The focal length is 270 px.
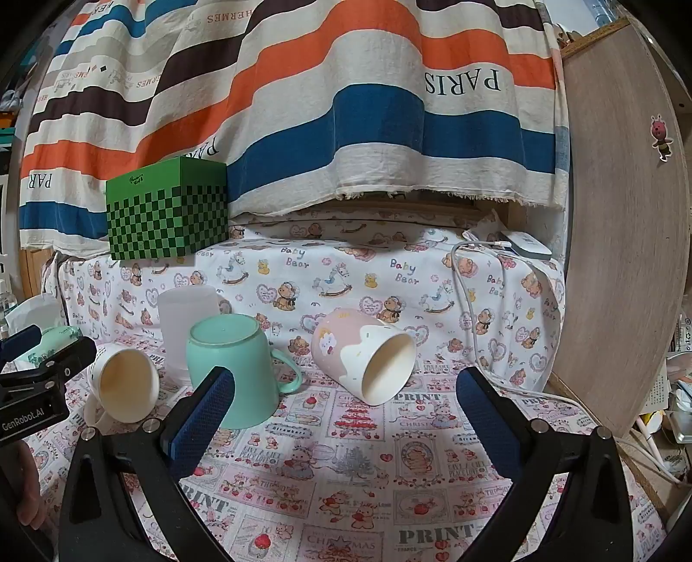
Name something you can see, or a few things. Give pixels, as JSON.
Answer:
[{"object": "wooden panel", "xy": [623, 216]}, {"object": "white cable", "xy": [473, 328]}]

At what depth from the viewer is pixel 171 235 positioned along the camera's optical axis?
0.945 feet

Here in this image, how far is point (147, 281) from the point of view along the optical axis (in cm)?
33.0

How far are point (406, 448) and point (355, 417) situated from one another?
62 mm

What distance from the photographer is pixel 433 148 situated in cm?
30.1

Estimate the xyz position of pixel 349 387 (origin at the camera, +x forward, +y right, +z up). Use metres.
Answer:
(0.247, 0.003, -0.093)

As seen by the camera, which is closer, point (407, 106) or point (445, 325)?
point (407, 106)

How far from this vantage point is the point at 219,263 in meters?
0.32

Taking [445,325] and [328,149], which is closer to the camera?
[328,149]

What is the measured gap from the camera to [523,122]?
260 millimetres

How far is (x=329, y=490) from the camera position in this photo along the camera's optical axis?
0.521ft

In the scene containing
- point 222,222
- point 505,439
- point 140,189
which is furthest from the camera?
point 222,222

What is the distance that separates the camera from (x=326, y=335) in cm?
27.4

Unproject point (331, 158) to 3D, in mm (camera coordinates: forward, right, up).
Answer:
(277, -17, 152)

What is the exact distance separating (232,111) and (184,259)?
0.24m

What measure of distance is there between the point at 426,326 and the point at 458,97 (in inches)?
12.63

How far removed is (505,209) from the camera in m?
0.39

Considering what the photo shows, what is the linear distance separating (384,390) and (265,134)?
0.35 metres
